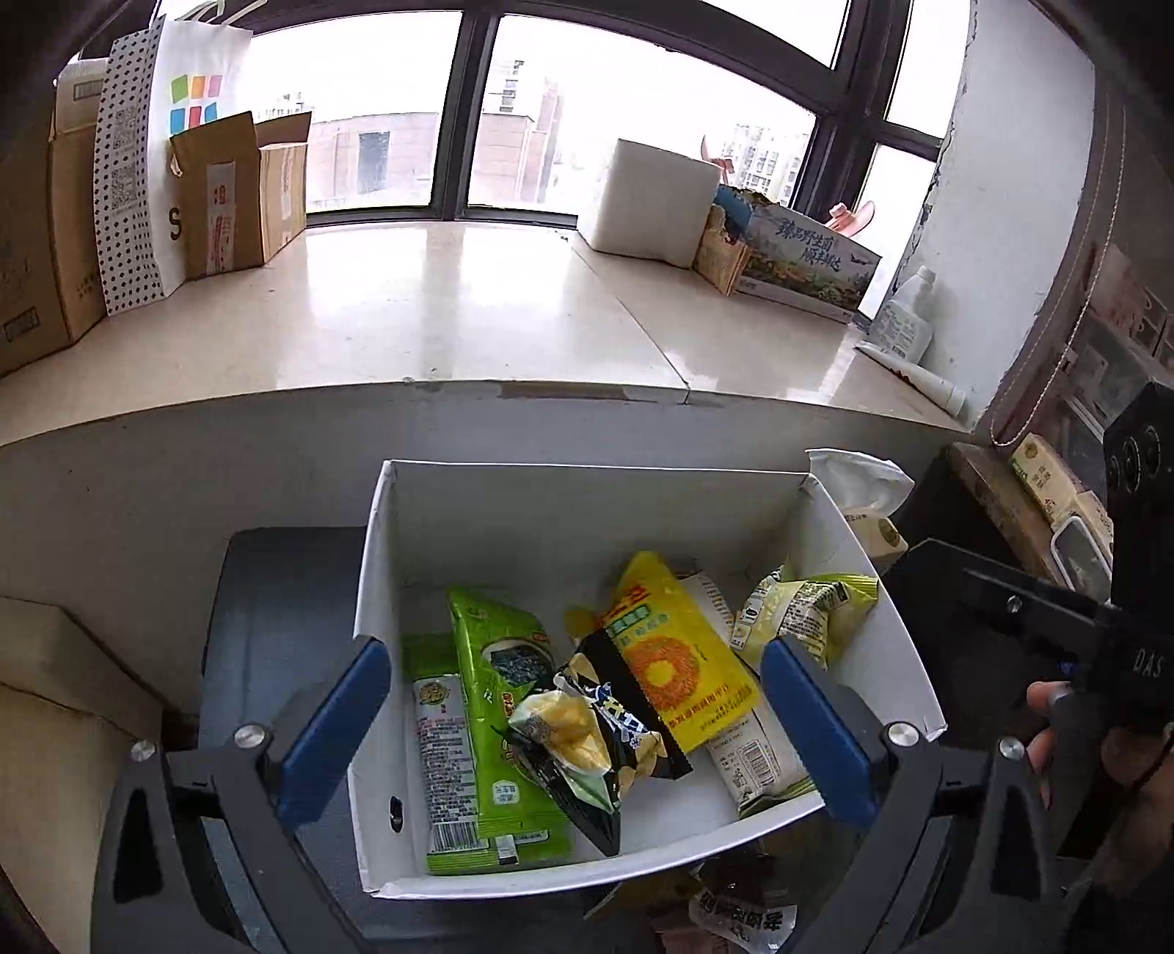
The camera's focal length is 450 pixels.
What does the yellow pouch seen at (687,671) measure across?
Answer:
0.057 m
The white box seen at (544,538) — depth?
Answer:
0.287 m
